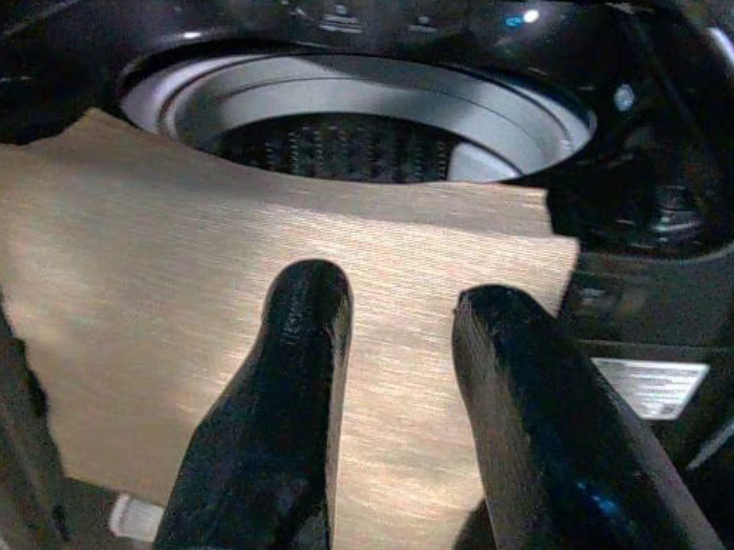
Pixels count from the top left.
Determine the distance from the spot at x=574, y=105 to the spot at x=416, y=209. Give it in m. -> 0.324 meters
Measure the straight-line distance from the spot at x=177, y=423 to the spot at x=556, y=80. Give it in m. -> 0.463 meters
Does the spot at x=416, y=209 appear closer to the camera than the spot at x=556, y=80 in this picture? True or false? -> true
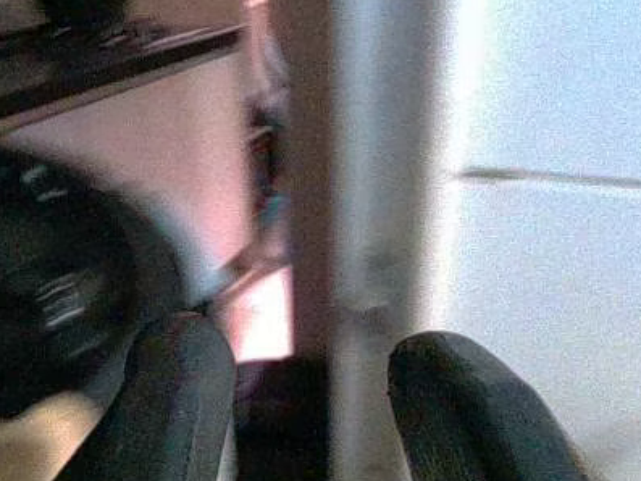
Determine the distance from the spot at x=149, y=433 to the spot at x=630, y=231. Give it in m. -> 0.263 meters
Measure the straight-line distance from the spot at x=171, y=352 to the spot at x=420, y=386. Give it in m. -> 0.035 meters
Does the spot at x=171, y=352 appear closer to the camera than the spot at x=630, y=231 in this picture? True or false? -> true
